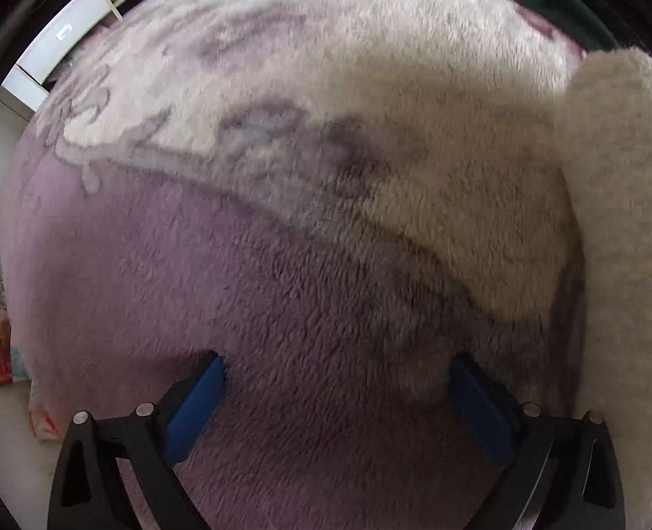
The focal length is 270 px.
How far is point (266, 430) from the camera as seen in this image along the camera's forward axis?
9.3 cm

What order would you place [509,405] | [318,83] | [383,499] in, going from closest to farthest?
[509,405], [383,499], [318,83]

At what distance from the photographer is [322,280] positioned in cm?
9.9

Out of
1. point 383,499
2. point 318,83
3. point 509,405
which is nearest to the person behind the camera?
point 509,405

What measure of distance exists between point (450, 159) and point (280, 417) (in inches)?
4.92

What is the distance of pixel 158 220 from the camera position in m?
0.115

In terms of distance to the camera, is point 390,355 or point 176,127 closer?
point 390,355

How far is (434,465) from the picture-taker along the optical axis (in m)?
0.084

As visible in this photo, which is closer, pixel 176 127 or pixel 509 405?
pixel 509 405

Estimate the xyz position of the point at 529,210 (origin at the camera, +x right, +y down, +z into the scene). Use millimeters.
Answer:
(88, -24, 90)

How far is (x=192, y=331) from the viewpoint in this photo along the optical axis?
10.3 cm

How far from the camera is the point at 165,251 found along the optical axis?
0.112 meters

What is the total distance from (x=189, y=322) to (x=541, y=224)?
16.1 cm

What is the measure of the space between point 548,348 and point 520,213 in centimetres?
6.0

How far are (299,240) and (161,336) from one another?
0.079 m

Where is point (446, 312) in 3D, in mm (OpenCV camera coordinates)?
(44, 17, 91)

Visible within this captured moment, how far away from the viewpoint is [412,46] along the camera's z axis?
0.373ft

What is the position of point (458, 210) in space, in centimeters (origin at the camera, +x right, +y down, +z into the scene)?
(5.0, -2.1, 9.2)

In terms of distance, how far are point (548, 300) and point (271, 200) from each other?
12.5 cm

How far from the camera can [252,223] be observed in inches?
4.21

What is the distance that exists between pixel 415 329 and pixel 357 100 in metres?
0.103

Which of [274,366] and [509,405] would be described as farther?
[274,366]

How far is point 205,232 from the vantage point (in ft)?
0.362
